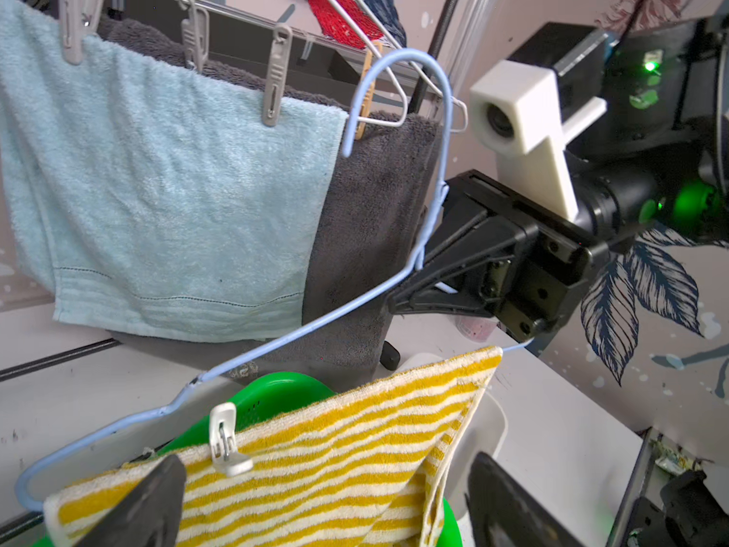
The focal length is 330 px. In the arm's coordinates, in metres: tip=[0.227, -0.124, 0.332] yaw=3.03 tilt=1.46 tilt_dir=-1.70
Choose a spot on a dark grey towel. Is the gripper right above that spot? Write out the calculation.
Dark grey towel: at (364, 225)
Where the gripper would land: below the image
Offset right in the image ≈ 0.055 m
Offset up in the image ≈ 0.282 m
Image right, in the arm's axes = (cos(yaw), sin(yaw)) = (cos(3.03), sin(3.03)) = (-0.994, 0.111)
Image up, in the arm's axes = (-sin(yaw), cos(yaw)) = (-0.111, -0.994)
Move = offset right × image right + offset up × image up = 0.055 × (-0.994, 0.111) + 0.282 × (-0.111, -0.994) = (-0.086, -0.274) m
New position = tip + move = (0.227, -0.124) + (-0.086, -0.274) = (0.141, -0.398) m
Length of the move = √((-0.086)² + (-0.274)²) = 0.287 m
Lined up (within 0.02 m)? 0.287 ≥ 0.02, so no
